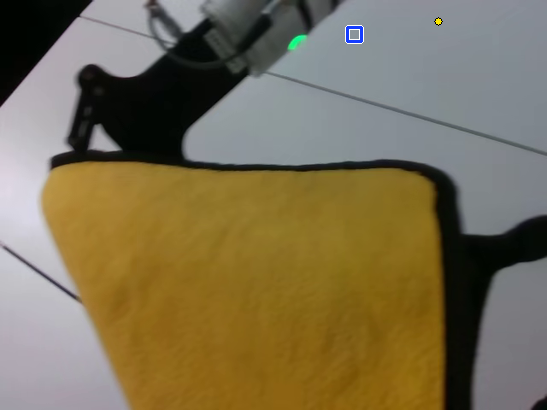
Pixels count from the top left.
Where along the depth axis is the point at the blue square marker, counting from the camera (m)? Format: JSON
{"result_m": 0.641}
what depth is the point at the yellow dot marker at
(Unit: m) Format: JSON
{"result_m": 0.614}
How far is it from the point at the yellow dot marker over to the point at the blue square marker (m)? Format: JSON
{"result_m": 0.098}
